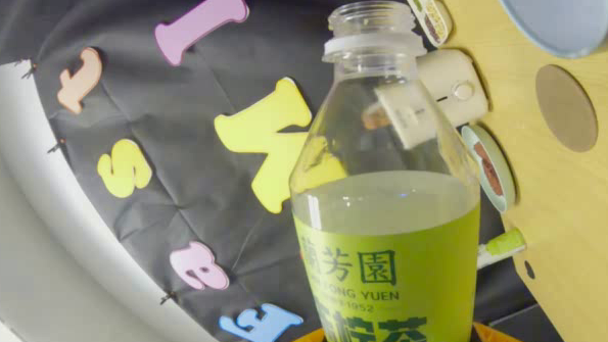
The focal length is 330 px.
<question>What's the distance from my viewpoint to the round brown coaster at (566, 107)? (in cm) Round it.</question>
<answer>26</answer>
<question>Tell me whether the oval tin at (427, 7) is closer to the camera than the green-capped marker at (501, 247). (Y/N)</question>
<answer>Y</answer>
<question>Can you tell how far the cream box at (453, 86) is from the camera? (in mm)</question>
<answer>439</answer>
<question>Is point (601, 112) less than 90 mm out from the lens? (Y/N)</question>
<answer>N</answer>
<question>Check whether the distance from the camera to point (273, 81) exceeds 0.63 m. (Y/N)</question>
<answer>Y</answer>
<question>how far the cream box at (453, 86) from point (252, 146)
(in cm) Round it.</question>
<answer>58</answer>
